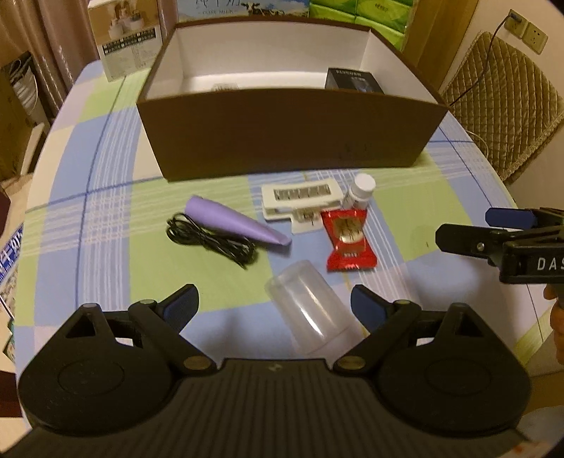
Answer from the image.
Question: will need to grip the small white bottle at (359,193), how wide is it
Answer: 2.5 cm

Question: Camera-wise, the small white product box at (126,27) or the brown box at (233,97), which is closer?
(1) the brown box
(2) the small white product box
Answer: 1

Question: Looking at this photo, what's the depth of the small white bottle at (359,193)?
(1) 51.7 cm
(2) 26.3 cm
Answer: 2

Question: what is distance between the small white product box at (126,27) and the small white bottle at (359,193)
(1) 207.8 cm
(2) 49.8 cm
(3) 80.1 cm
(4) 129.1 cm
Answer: 2

